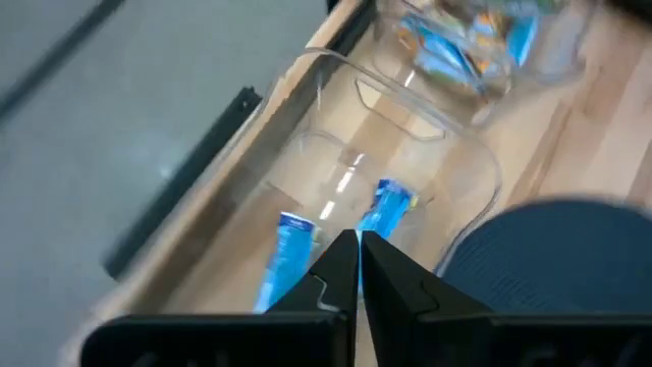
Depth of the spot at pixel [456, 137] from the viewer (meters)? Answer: Around 0.329 metres.
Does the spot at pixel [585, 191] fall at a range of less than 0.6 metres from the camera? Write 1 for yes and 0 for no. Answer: 1
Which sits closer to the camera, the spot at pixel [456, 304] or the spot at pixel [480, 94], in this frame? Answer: The spot at pixel [456, 304].
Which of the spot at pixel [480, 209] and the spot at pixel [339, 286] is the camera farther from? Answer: The spot at pixel [480, 209].
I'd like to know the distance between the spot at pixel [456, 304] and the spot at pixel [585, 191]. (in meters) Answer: Around 0.347 metres.
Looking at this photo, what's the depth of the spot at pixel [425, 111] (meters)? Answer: Around 0.335 metres.
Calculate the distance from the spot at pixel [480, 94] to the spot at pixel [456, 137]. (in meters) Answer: Around 0.045 metres.
